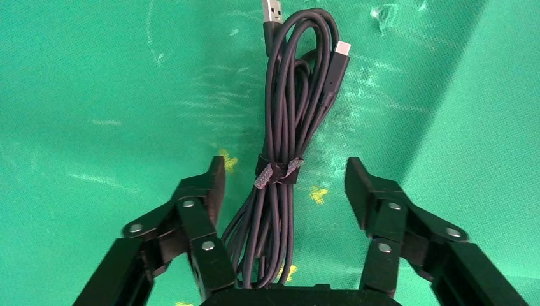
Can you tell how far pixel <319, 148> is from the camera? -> About 192 millimeters
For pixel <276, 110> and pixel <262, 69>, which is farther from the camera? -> Pixel <262, 69>
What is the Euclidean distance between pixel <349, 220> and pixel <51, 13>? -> About 247 millimeters
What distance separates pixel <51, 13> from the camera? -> About 180 millimeters
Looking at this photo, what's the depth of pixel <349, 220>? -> About 203 millimeters
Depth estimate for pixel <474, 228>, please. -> About 199 millimeters
